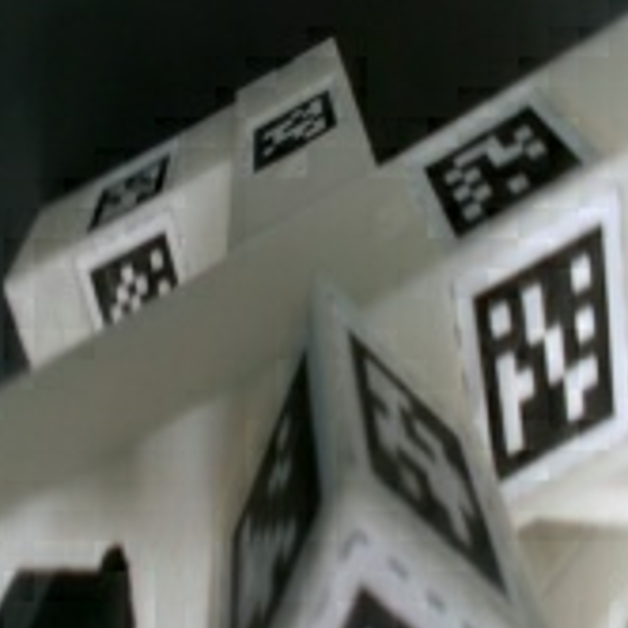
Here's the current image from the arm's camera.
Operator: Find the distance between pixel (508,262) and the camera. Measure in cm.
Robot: Somewhere near 8.9 centimeters.
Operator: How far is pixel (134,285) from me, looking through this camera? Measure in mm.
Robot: It's roughly 160 millimeters from the lens.
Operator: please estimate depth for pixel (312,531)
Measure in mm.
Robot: About 64 millimeters.
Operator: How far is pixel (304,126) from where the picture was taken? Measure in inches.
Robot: It's roughly 5.7 inches from the lens.
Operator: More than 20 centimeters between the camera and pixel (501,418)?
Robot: Nope.
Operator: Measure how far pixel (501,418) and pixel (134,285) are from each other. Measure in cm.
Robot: About 10.1 centimeters.
